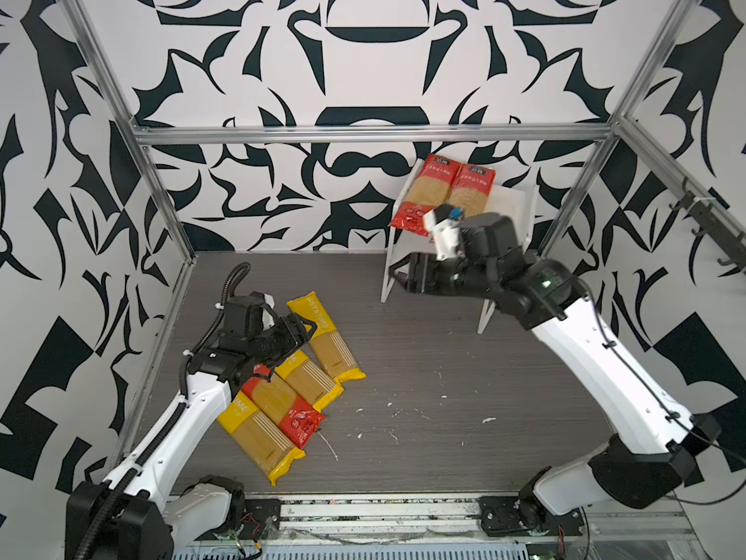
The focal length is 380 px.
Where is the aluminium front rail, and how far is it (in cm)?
(453, 518), 76.6 cm
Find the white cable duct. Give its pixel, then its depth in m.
(356, 557), 0.719 m
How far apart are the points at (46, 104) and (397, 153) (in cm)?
77.1
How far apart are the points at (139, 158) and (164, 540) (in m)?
0.913
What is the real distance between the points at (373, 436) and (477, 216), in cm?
57.8
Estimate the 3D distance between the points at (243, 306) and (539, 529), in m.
0.656
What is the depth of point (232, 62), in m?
0.844
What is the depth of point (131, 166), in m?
0.999
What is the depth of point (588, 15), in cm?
77.9
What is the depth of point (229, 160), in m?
1.029
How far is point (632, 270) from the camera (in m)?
0.894
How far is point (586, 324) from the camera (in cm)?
44.2
